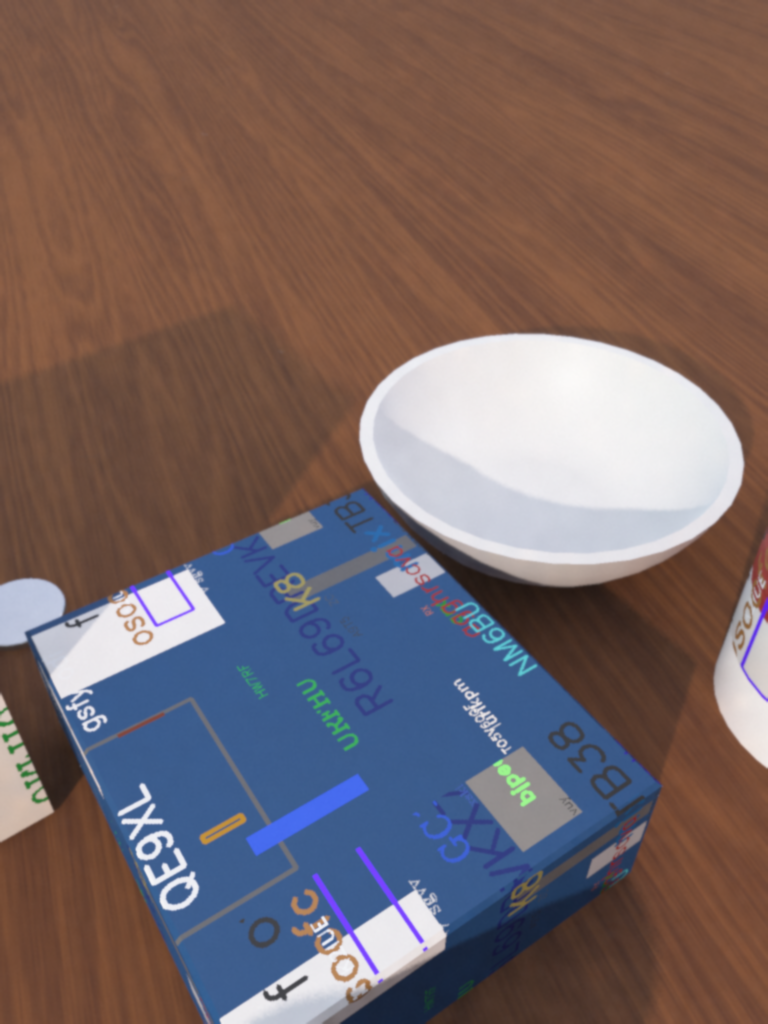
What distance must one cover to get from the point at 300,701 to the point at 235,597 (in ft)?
0.090

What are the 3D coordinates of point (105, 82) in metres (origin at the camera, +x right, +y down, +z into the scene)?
(-0.150, -0.231, 0.492)

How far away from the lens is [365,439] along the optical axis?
0.691 feet

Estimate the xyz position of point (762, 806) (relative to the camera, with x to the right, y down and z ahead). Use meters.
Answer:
(0.070, 0.055, 0.170)

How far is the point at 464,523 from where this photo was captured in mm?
223

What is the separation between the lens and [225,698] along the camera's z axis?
6.02 inches

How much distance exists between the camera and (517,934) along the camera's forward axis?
0.143 meters

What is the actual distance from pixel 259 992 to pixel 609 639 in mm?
111

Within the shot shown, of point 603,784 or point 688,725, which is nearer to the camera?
point 603,784

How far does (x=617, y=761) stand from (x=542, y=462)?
110 mm

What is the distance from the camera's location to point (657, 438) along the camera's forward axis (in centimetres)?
23.2

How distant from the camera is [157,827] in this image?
135 mm

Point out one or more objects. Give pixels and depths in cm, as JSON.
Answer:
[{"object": "box", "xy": [337, 772], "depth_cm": 14.2}]

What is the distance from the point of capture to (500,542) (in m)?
0.218

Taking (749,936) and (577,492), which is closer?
(749,936)

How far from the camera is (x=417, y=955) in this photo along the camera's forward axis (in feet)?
0.402

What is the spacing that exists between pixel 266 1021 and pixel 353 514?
0.097 metres

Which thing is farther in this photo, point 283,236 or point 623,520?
point 283,236
